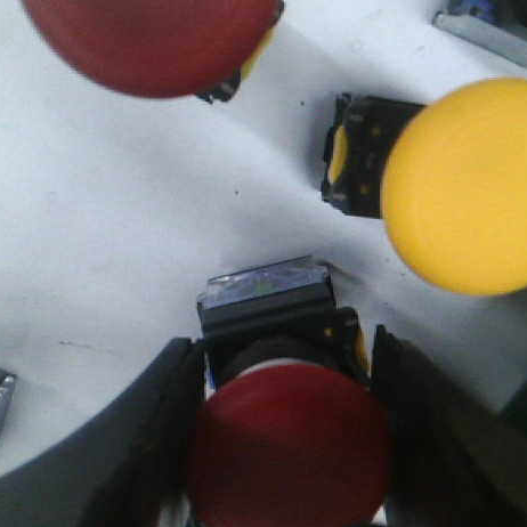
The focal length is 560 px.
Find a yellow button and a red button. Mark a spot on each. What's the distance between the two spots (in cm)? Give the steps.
Yellow button: at (491, 187), depth ≈ 9.4 cm
Red button: at (148, 48), depth ≈ 8.2 cm
Offset across the image ≈ 5.7 cm
Depth offset = 9.4 - 8.2 = 1.2 cm
Total distance = sqrt(offset across the image^2 + depth offset^2) = sqrt(5.7^2 + 1.2^2) = 5.8 cm
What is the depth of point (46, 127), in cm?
15.5
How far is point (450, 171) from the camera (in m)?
0.093
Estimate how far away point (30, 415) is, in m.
0.178
